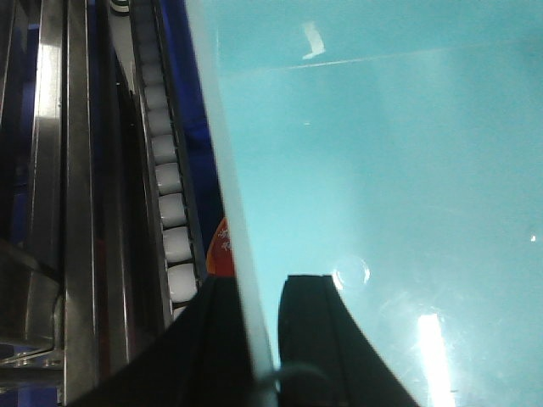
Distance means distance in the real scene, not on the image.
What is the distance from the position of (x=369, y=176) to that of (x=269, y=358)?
0.483 ft

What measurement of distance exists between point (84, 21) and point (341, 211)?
0.399 meters

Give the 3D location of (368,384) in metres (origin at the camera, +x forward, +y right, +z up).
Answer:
(0.069, 0.018, -0.033)

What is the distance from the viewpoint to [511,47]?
23.4 centimetres

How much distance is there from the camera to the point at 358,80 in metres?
0.225

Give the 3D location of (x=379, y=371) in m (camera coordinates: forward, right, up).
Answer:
(0.073, 0.020, -0.032)

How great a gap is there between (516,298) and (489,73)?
0.119 meters

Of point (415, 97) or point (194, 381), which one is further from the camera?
point (415, 97)

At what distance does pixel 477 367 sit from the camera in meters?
0.195

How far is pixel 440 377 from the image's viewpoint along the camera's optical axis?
0.644 feet

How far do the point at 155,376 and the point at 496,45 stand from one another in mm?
248

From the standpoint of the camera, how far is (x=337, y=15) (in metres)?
0.210

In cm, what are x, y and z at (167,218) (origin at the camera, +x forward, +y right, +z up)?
(39.0, -8.8, -3.1)

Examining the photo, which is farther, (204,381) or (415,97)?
(415,97)

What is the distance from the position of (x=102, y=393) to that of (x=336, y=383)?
0.037 metres

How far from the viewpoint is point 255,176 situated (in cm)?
22.9

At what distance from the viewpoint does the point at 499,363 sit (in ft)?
0.640

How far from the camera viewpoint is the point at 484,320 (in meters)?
0.199

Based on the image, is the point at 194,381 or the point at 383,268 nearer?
the point at 194,381

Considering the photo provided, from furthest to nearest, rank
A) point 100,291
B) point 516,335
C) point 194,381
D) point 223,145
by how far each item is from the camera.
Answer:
1. point 100,291
2. point 516,335
3. point 223,145
4. point 194,381

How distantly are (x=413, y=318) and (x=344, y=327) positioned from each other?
13.2 centimetres

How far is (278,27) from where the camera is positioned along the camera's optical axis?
0.211m

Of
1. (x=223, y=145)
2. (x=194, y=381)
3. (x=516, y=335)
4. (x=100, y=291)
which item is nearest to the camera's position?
(x=194, y=381)
